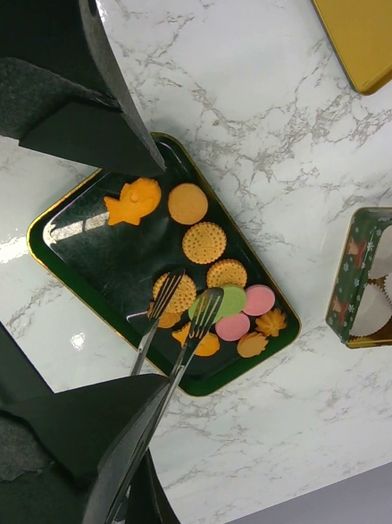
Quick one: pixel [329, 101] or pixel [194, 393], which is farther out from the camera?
pixel [194, 393]
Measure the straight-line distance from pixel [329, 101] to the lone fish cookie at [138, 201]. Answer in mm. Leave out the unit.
214
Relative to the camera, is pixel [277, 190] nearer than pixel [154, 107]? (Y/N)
N.
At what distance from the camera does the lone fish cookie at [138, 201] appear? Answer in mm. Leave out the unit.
343
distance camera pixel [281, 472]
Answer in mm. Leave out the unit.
628
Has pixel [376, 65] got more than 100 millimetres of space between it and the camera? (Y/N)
Y.
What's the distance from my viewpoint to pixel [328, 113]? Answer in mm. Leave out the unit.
358
